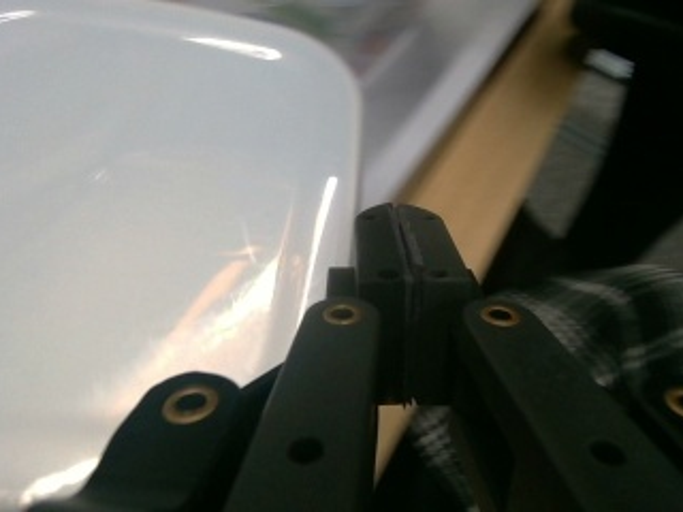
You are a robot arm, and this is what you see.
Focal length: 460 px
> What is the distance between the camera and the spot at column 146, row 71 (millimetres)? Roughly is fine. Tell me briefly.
Around 204mm.
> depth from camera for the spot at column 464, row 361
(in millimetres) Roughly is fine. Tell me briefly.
About 73mm.
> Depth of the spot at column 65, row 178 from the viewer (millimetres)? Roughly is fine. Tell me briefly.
Approximately 176mm.
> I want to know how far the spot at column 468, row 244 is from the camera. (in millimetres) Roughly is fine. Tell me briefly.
193mm.
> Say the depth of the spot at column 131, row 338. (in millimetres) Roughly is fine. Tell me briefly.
Somewhere near 147mm.
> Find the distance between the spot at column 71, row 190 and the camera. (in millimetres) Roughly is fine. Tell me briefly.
About 174mm.
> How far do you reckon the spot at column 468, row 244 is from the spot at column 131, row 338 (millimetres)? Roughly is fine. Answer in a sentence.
That's roughly 131mm.
